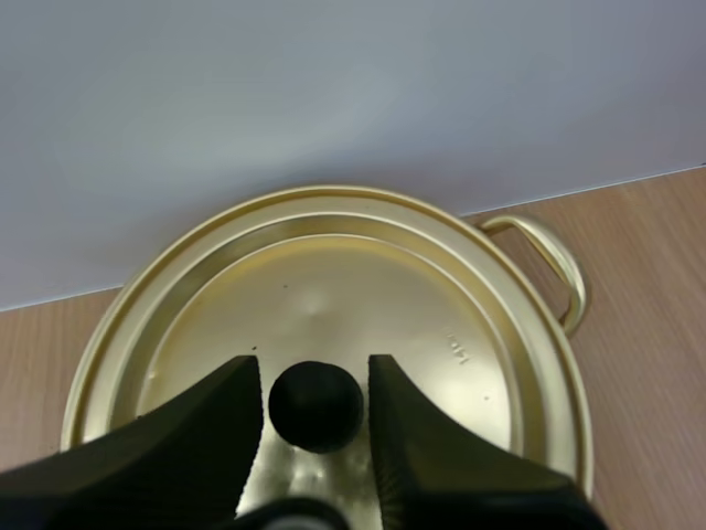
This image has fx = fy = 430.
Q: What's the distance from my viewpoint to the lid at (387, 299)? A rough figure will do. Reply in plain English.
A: Seen from the camera, the lid at (387, 299) lies at a depth of 16 cm.
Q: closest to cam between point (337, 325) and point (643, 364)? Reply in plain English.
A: In this photo, of point (337, 325) and point (643, 364), the one closer to the camera is point (337, 325).
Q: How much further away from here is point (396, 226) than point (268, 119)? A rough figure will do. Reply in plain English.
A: The distance from the camera to point (396, 226) exceeds that to point (268, 119) by 3 cm.
